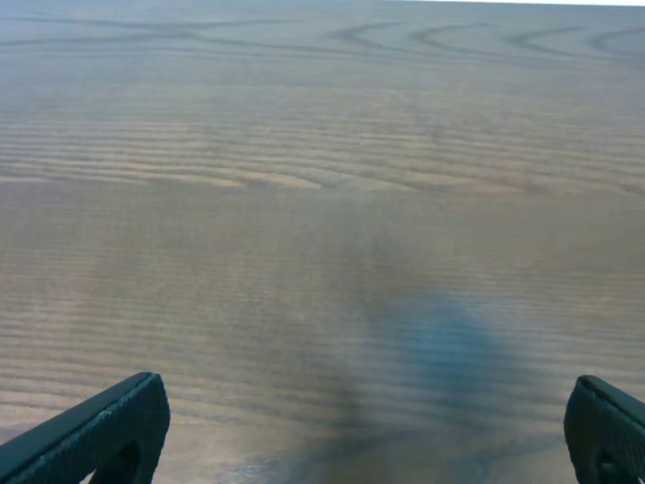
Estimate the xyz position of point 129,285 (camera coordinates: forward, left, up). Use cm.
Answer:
(29.6, 12.5, -2.9)

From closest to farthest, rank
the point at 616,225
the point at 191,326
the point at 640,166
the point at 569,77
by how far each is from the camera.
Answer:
the point at 191,326 → the point at 616,225 → the point at 640,166 → the point at 569,77

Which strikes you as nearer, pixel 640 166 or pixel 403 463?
pixel 403 463

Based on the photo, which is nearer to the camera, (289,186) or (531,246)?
(531,246)

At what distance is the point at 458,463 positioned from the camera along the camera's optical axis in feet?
0.706

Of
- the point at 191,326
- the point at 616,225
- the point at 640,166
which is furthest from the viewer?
the point at 640,166

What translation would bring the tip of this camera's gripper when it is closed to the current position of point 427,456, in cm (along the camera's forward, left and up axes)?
(12.4, -4.6, -7.6)

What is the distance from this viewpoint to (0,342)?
27.6 cm

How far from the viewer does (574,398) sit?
88mm

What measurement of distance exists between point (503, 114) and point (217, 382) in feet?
1.095

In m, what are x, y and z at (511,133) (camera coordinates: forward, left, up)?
(0.376, -0.169, 0.097)

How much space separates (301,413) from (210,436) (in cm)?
4.8

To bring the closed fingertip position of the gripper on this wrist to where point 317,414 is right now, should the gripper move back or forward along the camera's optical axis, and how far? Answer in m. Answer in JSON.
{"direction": "forward", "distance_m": 0.141}

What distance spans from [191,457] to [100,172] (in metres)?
0.243

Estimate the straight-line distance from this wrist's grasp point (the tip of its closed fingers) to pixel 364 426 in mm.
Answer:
150

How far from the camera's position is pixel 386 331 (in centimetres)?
26.4

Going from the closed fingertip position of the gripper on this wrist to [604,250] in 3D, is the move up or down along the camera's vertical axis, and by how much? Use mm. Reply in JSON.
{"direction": "up", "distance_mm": 28}

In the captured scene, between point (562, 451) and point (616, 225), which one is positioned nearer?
point (562, 451)

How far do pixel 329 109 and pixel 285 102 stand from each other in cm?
4.3

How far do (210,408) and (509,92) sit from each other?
1.264 feet

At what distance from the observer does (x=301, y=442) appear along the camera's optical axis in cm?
22.8

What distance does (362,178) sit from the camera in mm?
348

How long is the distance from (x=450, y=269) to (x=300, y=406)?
0.430 ft

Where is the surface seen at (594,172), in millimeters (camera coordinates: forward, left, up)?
(340, -225, 57)

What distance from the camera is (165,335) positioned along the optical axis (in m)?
0.272

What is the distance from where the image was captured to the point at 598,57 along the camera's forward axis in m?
0.453

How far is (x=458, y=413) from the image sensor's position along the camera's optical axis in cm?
23.0
